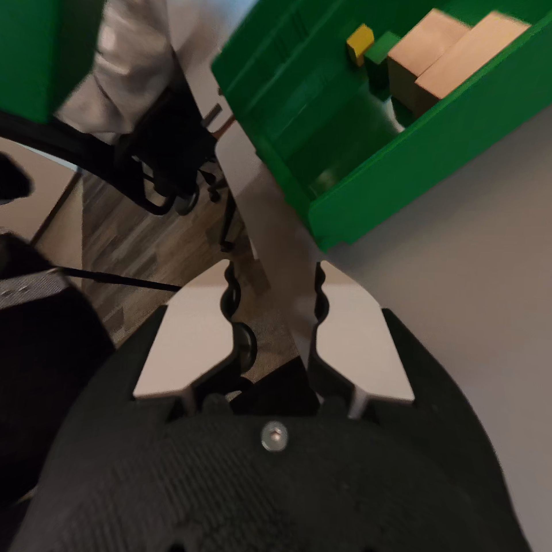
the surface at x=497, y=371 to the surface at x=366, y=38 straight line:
31.7cm
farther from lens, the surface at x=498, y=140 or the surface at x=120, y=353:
the surface at x=498, y=140
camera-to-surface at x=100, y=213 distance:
256.2cm
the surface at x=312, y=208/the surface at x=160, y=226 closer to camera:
the surface at x=312, y=208
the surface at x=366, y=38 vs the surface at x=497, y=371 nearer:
the surface at x=497, y=371
